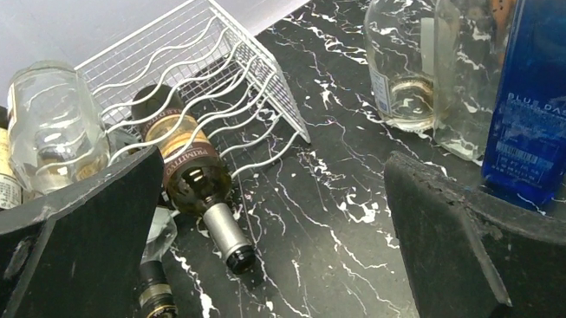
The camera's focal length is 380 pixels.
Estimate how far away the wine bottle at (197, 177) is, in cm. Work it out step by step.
Real size ≈ 6.9 cm
Edge pixels: (169, 196), (222, 161)
Apparent size = √((222 − 169)² + (196 − 161)²) = 64 px
Distance from the camera = focal length × real size / apparent size = 380 × 6.9 / 64 = 41.0 cm
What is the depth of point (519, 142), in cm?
29.4
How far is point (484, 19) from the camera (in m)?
0.28
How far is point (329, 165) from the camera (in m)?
0.45
